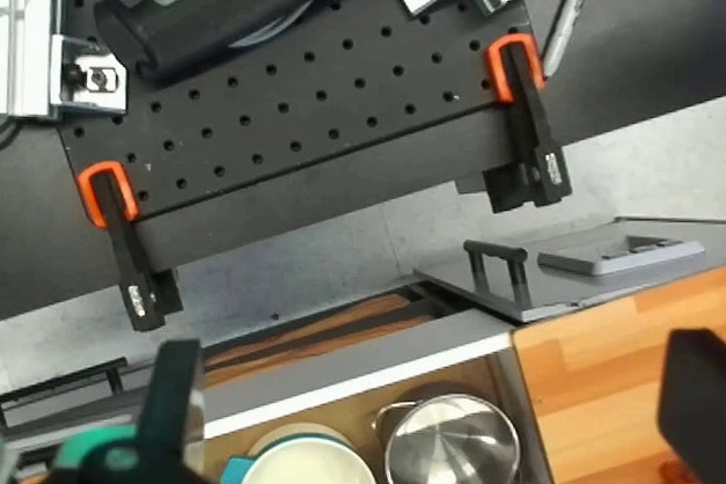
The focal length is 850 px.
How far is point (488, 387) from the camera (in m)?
0.806
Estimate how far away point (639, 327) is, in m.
0.714
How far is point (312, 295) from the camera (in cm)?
130.1
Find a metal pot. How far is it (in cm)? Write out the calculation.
Location: (449, 438)
Edge pixels: (384, 466), (516, 436)
Size in the image = sqrt((516 - 384)^2 + (466 - 436)^2) = 135 px
Real size ≈ 12.4 cm
Depth = focal length * real size / size in the image = 850 * 12.4 / 135 = 78.1 cm
